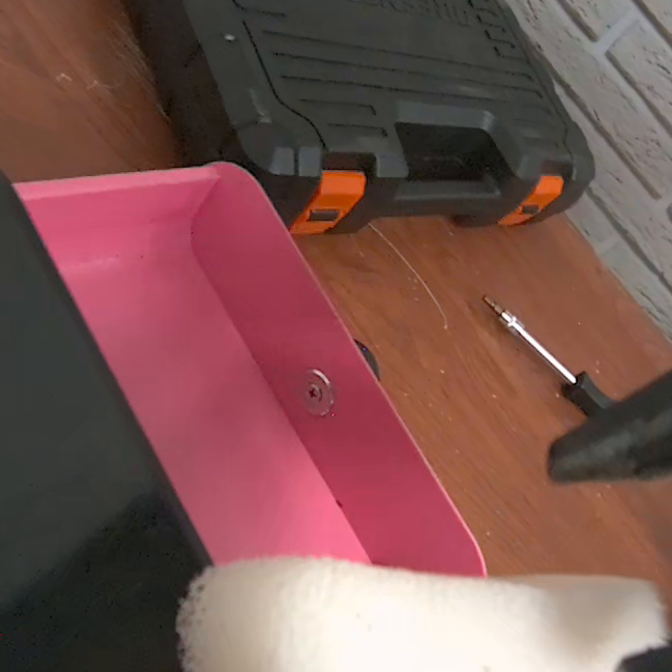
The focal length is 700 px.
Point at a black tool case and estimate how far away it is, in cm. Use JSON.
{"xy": [347, 64], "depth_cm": 46.6}
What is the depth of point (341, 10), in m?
0.492
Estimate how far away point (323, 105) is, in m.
0.432
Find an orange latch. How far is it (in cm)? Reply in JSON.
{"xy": [340, 190], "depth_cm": 43.4}
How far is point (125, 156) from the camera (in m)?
0.435
